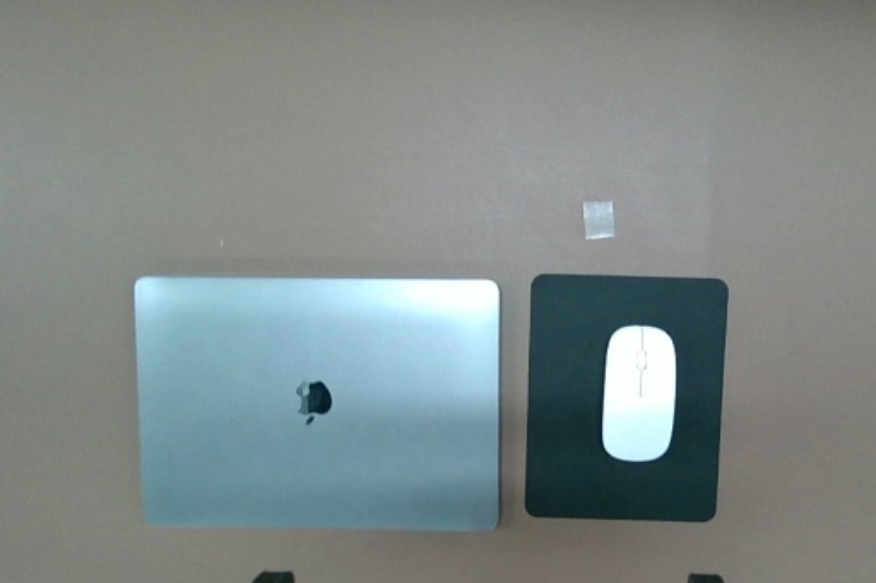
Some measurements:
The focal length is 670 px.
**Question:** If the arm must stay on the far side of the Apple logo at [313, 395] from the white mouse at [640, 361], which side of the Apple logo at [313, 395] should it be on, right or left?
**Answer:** Left

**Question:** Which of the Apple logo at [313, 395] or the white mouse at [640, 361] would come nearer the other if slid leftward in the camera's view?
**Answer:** The white mouse

